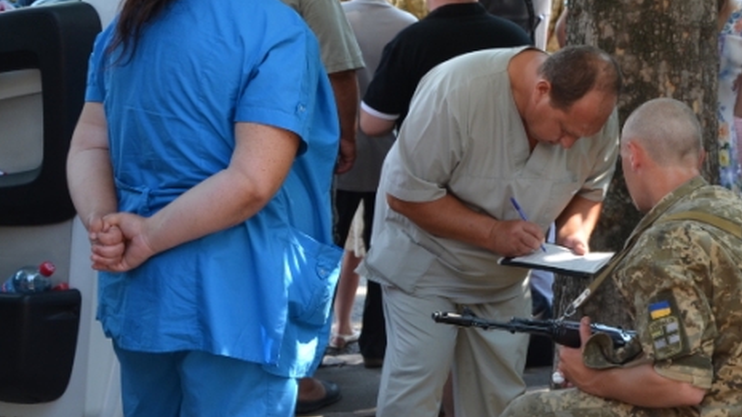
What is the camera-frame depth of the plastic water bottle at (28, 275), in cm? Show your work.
Edge pixels: (1, 285), (54, 272)
Actual span parallel to the image plane ≈ 15.3 cm
Apparent span = √((54 − 1)² + (285 − 272)²) = 55 px
Focal length ≈ 1510 px
Depth = focal length × actual span ÷ apparent span = 1510 × 15.3 ÷ 55 = 420.1 cm
